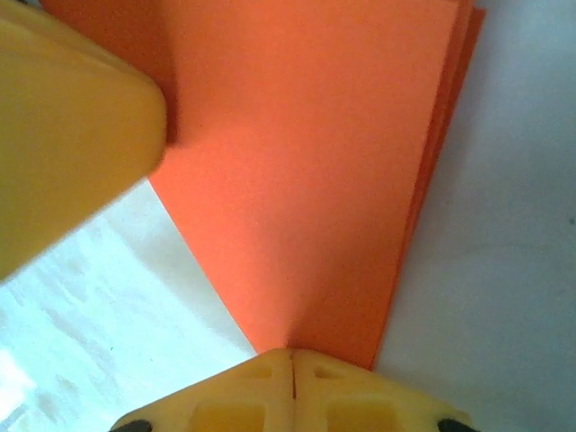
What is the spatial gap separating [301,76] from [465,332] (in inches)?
1.86

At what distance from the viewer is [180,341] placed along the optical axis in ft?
0.369

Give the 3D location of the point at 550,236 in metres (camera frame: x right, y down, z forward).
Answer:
(0.035, 0.003, 0.059)

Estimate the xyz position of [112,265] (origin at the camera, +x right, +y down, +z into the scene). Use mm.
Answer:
(-44, 13, 114)

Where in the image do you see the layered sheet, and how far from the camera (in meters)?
[312, 128], 0.068 meters

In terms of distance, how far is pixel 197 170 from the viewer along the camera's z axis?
0.083 meters

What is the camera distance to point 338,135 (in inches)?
2.60

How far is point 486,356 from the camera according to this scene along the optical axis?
7.1 cm

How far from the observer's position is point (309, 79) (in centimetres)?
6.4

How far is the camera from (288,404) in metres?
0.069

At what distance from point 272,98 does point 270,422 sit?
1.87 inches

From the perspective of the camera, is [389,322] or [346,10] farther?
[389,322]

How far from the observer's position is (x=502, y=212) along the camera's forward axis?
0.061 metres

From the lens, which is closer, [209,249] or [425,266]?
[425,266]

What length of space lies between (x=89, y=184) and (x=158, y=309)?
1.99 inches

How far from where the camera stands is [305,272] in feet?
0.263
